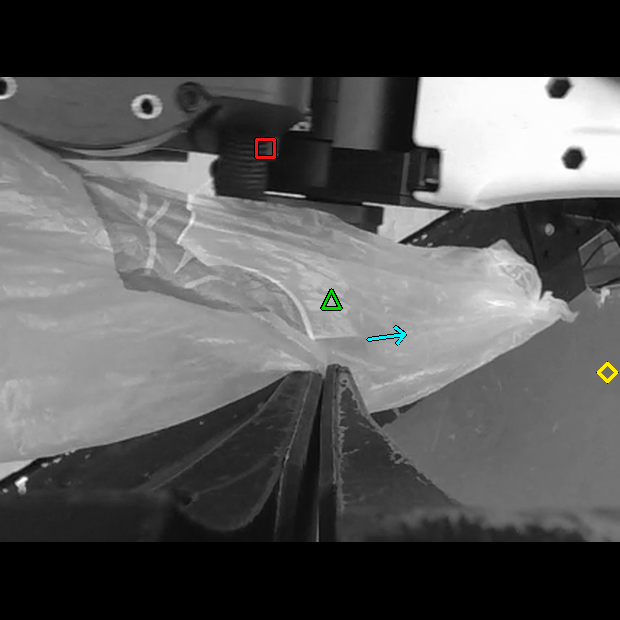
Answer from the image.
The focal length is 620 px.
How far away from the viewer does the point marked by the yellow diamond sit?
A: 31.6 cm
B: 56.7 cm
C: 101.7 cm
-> B
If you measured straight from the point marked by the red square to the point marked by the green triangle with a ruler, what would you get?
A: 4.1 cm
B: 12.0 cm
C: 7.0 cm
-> A
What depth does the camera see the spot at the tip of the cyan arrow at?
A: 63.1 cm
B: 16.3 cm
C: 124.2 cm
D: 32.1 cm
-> B
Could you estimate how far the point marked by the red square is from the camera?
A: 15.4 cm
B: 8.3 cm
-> A
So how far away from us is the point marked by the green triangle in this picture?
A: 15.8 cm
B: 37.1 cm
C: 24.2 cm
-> A
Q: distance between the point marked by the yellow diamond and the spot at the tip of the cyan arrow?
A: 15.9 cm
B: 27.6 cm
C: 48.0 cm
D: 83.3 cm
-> C
